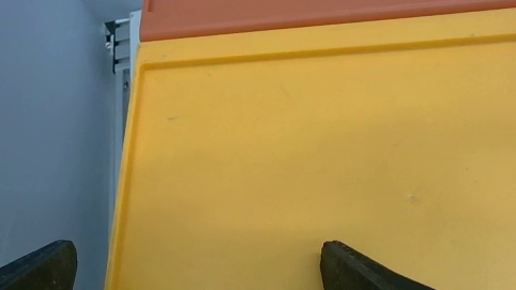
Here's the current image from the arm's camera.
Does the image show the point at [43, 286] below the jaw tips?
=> yes
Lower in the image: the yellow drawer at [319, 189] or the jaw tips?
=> the jaw tips
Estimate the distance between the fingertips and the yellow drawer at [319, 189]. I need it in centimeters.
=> 5.3
